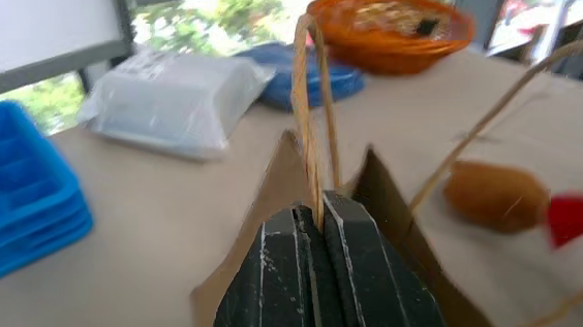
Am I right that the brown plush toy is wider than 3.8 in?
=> no
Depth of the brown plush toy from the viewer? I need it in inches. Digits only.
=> 13.6
